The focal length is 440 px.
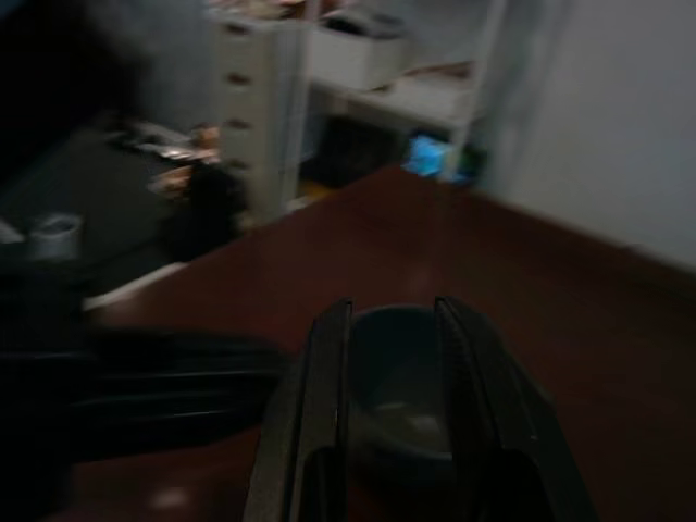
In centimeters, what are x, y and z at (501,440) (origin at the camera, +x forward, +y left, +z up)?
(6.6, -2.3, -2.7)

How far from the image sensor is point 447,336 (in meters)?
0.09

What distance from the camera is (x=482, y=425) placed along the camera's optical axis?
70 millimetres

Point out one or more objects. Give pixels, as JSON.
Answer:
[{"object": "cup", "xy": [397, 375]}]

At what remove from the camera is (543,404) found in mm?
73

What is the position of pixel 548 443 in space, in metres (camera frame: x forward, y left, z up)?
(0.066, -0.030, -0.028)

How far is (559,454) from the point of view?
0.07 metres

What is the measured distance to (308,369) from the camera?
3.09 inches

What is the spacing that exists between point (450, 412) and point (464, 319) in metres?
0.02

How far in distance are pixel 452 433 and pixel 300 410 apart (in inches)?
1.19

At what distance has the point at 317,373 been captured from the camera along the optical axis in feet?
0.25

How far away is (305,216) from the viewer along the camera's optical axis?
0.46 meters

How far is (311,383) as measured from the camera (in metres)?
0.08
